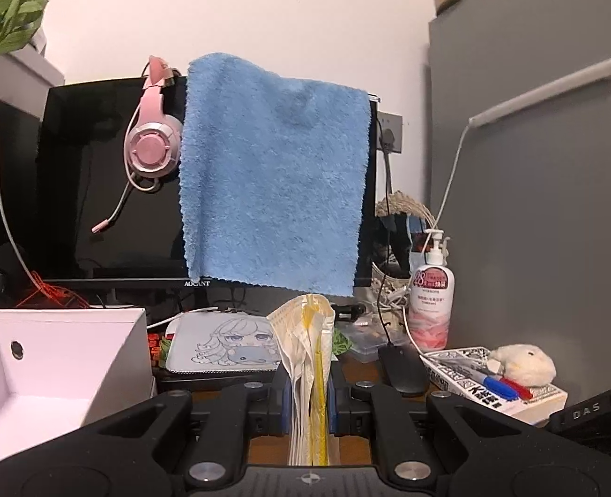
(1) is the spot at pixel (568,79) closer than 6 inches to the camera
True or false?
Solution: false
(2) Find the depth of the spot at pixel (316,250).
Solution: 23.1 inches
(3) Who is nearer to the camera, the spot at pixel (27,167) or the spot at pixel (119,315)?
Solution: the spot at pixel (119,315)
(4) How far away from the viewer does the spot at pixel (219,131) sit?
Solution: 20.3 inches
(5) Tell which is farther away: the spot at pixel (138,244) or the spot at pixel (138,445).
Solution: the spot at pixel (138,244)
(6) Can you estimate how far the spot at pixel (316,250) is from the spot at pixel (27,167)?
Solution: 20.9 inches
